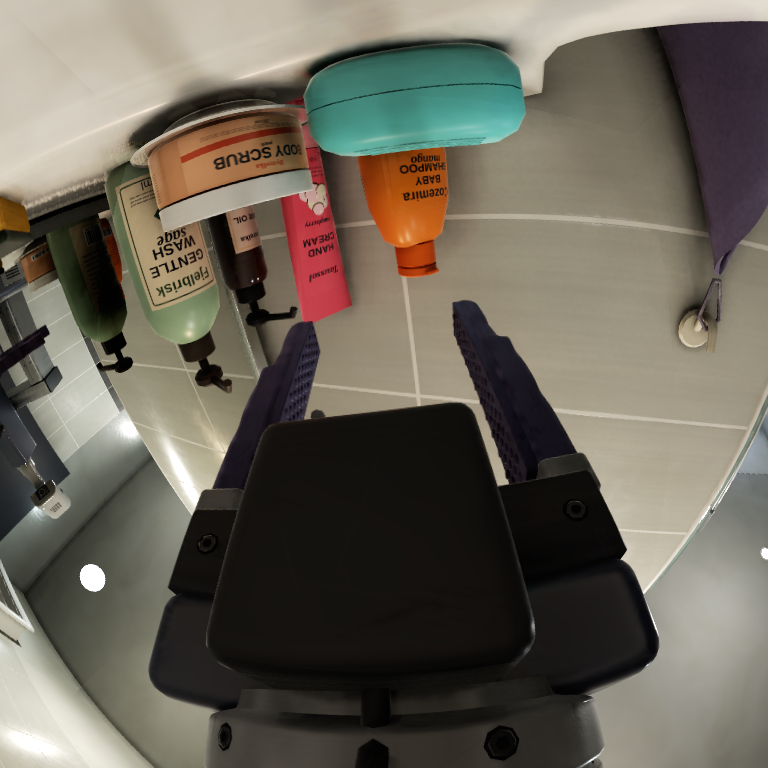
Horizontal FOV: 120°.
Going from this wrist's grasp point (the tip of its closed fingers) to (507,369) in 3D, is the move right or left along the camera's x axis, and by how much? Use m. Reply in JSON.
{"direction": "right", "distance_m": 0.038}

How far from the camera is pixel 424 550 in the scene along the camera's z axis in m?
0.033

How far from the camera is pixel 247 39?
98mm

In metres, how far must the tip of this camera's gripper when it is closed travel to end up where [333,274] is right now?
0.199

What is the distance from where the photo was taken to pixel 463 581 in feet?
0.096

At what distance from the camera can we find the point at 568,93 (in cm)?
20.1

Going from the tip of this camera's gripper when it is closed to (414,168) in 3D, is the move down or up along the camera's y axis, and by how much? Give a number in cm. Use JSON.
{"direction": "up", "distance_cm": 11.8}

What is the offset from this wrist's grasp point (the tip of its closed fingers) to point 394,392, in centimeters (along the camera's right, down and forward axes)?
(1.2, 3.6, 27.2)

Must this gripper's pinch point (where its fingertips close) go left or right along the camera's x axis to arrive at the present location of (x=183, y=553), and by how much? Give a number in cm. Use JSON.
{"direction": "left", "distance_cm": 3.8}

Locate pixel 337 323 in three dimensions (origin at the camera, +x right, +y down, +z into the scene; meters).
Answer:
(-0.053, -0.069, 0.414)

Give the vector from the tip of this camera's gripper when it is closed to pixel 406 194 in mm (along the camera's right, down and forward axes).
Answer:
(15, -101, 58)

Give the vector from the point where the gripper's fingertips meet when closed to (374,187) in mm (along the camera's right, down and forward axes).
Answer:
(-7, -108, 59)

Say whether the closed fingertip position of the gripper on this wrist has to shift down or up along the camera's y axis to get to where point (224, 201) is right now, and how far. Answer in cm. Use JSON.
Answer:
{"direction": "up", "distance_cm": 6.0}

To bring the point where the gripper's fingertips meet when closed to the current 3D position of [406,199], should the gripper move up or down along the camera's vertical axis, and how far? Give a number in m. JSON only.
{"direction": "up", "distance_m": 0.098}

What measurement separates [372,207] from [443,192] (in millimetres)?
54

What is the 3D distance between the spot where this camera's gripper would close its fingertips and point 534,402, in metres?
0.088

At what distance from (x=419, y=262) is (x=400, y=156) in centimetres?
8.1

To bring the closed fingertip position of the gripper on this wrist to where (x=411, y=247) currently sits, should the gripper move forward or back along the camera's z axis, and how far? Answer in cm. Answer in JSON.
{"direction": "forward", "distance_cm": 9.0}

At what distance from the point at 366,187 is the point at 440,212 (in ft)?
0.188

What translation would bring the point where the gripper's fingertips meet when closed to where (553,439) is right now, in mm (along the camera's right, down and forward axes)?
(41, 40, -84)
